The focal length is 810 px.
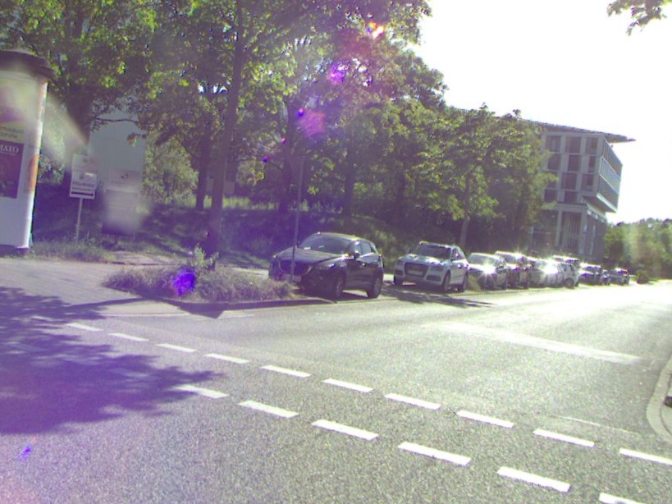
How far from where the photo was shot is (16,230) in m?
16.1

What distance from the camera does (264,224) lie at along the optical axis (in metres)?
39.5

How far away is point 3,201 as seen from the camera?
52.2ft

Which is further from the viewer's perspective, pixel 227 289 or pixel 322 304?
pixel 322 304

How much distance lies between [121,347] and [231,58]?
853 cm

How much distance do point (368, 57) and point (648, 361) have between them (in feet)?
24.9

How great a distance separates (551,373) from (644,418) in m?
2.64

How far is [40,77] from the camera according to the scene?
16.1 metres

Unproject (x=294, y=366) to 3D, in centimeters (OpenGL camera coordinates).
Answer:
(-49, -125, -929)

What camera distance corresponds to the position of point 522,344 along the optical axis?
15911 mm

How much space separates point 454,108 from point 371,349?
39.6 metres

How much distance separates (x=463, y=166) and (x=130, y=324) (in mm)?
22567

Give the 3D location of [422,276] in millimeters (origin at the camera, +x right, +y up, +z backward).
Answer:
(2895, -798, -28952)

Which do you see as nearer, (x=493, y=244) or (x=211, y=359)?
(x=211, y=359)

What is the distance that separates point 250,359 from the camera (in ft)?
30.4

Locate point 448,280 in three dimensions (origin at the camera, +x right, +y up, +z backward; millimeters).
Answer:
(3857, -943, -29478)

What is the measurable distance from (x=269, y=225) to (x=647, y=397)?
29.3m

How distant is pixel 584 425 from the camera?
340 inches

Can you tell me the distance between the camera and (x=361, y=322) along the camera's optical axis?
51.9 ft

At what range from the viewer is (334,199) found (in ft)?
205

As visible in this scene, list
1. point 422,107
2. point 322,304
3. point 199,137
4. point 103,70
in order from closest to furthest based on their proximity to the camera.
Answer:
point 103,70, point 322,304, point 199,137, point 422,107

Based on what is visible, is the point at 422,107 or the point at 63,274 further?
the point at 422,107

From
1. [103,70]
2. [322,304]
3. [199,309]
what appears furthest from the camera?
[322,304]
